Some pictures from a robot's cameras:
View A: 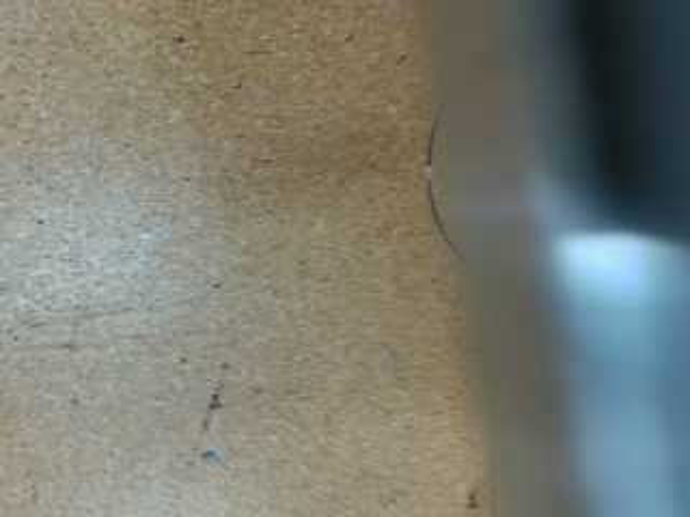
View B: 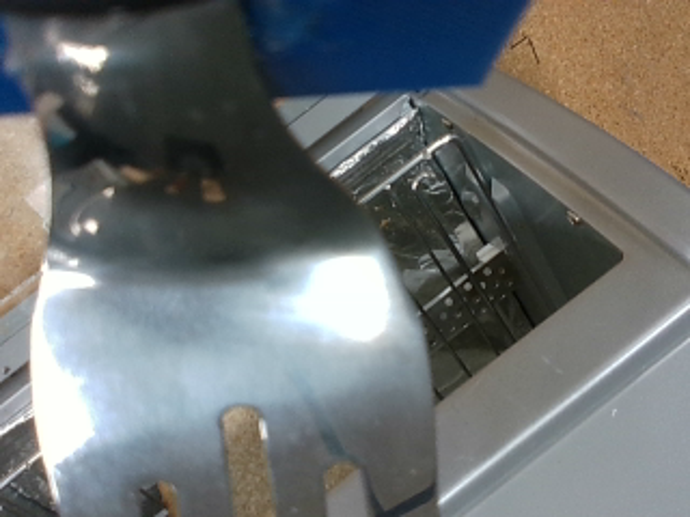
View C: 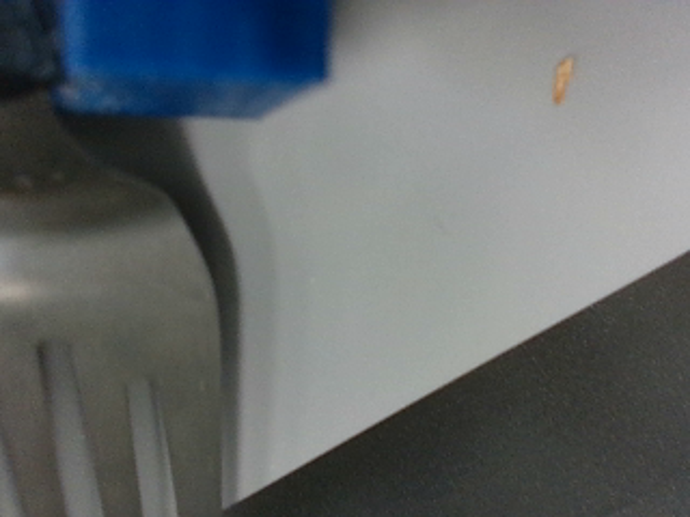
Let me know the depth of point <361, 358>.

~11.2 centimetres.

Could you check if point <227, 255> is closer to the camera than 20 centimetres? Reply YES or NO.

YES.

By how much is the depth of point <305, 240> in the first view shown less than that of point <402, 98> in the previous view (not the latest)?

5.6 centimetres.

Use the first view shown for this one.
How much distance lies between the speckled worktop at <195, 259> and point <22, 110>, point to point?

~7.3 centimetres.

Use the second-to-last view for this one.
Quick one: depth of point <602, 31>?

~42.2 centimetres.

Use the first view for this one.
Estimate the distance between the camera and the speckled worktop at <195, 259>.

~23.8 centimetres.

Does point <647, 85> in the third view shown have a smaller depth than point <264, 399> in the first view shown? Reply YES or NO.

YES.

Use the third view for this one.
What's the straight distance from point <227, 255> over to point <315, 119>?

~2.4 centimetres.

